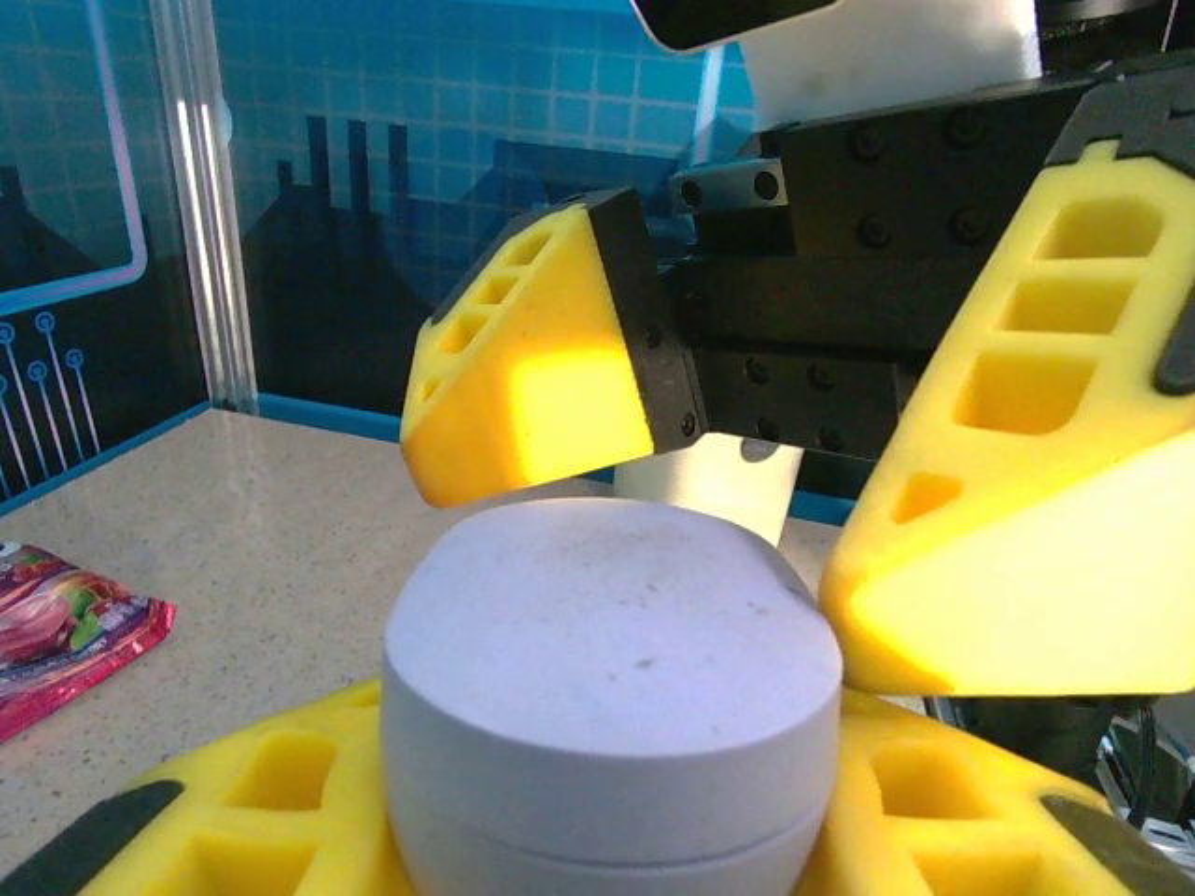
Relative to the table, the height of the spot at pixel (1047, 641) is 29.2 centimeters.
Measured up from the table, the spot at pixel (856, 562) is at 29.8 centimeters.
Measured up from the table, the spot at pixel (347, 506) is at 0.0 centimeters.
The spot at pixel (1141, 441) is 31.3 centimeters above the table.
